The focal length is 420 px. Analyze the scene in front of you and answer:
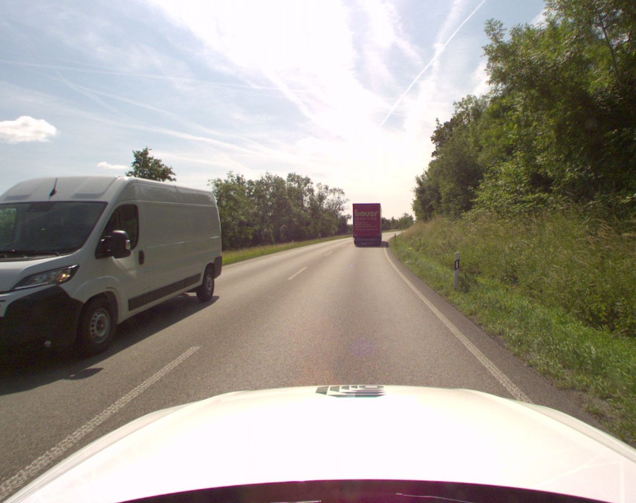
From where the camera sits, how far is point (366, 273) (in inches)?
572

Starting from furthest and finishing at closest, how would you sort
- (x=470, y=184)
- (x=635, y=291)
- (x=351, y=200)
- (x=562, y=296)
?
1. (x=351, y=200)
2. (x=470, y=184)
3. (x=562, y=296)
4. (x=635, y=291)

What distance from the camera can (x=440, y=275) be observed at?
13135 millimetres

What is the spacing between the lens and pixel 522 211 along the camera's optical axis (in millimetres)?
13785

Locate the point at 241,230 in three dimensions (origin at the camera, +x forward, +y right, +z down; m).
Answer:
(74.47, -13.53, -3.85)

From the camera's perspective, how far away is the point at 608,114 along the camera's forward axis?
35.0 feet

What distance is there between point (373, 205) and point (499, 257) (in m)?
25.3

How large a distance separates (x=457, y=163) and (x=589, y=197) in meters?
15.9

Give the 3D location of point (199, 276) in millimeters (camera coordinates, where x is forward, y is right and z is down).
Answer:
(9052, -2518, 516)

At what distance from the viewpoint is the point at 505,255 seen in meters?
11.6

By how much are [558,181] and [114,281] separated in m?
14.0

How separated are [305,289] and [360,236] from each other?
27041mm

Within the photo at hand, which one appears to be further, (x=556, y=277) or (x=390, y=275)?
(x=390, y=275)

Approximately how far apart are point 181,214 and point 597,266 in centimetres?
786

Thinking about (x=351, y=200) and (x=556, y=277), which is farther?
(x=351, y=200)

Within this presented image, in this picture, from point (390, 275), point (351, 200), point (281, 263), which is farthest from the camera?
point (351, 200)

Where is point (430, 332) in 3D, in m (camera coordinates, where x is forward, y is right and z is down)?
(6.01, 1.63, 1.14)

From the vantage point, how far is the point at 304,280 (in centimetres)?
1285

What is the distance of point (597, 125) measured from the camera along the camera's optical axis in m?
10.7

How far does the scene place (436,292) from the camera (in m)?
9.98

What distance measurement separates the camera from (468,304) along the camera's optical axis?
7.99m

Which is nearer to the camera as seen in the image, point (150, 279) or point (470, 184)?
point (150, 279)

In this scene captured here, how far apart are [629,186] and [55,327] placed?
12.3 m
